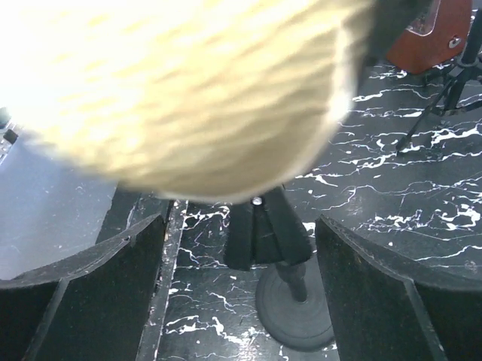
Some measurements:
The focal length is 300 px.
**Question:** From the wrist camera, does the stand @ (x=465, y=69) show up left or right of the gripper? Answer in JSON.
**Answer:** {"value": "right"}

